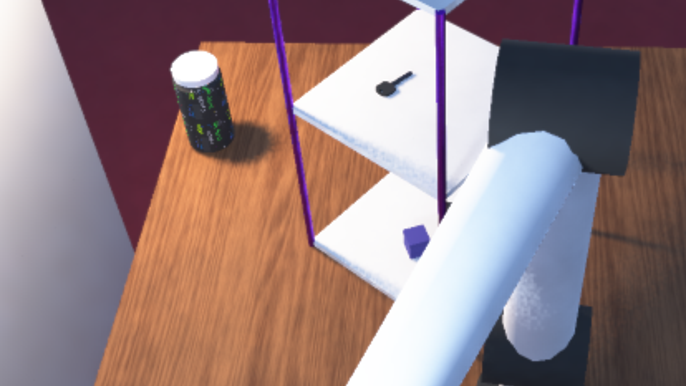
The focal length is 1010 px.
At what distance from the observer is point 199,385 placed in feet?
3.936

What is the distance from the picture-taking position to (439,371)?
2.350 feet

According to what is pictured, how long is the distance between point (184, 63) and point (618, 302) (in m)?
0.649

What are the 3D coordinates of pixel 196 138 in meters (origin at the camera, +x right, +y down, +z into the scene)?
(-0.206, -0.077, 1.436)

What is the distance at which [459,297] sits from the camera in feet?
2.354

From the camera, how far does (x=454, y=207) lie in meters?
0.746

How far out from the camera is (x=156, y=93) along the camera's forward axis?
277.5cm

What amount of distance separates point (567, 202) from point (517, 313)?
186 millimetres

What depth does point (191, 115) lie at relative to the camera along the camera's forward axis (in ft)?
4.599

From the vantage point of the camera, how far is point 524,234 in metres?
0.726

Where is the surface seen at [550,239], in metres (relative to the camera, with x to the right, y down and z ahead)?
(0.173, 0.039, 0.837)

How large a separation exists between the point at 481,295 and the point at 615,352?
526 millimetres

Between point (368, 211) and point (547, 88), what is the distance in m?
0.647

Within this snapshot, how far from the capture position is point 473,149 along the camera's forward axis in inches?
42.55
